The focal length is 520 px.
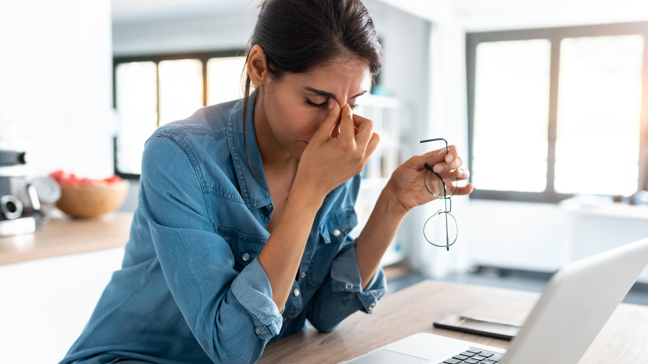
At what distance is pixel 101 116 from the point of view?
2480 millimetres

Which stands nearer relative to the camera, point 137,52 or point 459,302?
point 459,302

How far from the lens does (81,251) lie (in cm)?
173

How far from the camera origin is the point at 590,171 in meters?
4.61

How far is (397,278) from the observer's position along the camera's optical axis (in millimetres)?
4648

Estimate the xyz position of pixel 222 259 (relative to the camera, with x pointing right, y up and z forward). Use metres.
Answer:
(-0.16, -0.13, 0.85)

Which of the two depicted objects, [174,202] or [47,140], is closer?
[174,202]

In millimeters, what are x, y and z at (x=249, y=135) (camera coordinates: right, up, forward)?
(-147, 92, 1031)

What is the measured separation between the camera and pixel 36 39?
7.20ft

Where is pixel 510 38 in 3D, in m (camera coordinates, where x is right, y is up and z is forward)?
(1.72, 1.32, 4.83)

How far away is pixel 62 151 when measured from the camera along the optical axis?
232cm

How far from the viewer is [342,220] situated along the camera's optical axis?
3.75 feet

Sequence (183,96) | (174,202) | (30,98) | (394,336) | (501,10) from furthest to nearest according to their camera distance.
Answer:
(183,96)
(501,10)
(30,98)
(394,336)
(174,202)

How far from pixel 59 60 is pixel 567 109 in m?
4.08

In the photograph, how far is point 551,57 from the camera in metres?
4.67

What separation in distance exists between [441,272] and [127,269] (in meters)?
4.11

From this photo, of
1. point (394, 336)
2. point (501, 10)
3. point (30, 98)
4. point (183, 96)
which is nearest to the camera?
point (394, 336)

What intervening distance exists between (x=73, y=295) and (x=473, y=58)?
4.32m

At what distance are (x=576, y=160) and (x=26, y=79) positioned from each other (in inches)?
169

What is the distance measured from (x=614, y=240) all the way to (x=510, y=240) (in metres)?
0.87

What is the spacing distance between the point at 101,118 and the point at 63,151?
0.25 metres

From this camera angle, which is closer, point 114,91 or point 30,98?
point 30,98

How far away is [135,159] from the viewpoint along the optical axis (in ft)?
21.3
